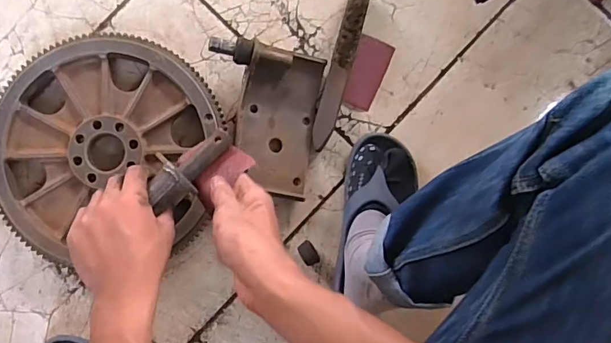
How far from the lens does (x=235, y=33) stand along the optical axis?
674 millimetres

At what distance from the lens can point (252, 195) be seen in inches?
14.99

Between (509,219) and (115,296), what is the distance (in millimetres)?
305

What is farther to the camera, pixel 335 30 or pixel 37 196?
pixel 335 30

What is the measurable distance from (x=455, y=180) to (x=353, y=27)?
0.308 meters

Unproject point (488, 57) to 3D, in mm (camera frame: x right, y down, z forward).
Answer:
(260, -162, 723)

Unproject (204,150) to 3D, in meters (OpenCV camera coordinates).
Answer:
(-0.096, -0.019, 0.420)

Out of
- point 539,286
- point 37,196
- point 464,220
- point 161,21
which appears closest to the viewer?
point 539,286

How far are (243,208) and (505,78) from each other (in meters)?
0.520

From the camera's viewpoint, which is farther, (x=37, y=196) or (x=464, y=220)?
(x=37, y=196)

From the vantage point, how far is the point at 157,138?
609mm

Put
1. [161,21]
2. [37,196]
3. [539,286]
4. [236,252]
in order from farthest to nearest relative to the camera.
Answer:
[161,21]
[37,196]
[236,252]
[539,286]

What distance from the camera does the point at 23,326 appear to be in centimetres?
59.3

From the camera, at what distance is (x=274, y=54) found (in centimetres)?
63.1

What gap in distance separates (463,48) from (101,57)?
51.3 cm

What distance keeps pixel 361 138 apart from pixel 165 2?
34.2cm

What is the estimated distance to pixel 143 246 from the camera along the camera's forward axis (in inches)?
14.61

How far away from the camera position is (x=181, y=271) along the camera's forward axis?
627 mm

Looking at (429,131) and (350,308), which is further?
(429,131)

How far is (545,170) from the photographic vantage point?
30.7cm

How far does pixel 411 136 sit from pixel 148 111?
377 mm

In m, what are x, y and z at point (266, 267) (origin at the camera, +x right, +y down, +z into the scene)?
(-0.030, 0.072, 0.333)

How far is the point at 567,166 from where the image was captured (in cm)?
29.7
